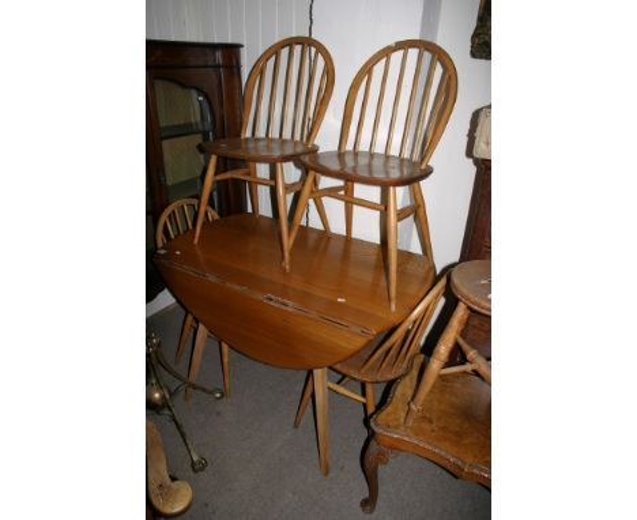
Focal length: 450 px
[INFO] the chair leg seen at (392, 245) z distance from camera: 1.29 metres
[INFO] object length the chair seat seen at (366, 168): 0.39 metres
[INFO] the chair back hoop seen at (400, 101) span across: 0.36 metres
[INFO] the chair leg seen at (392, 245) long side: 0.36 metres
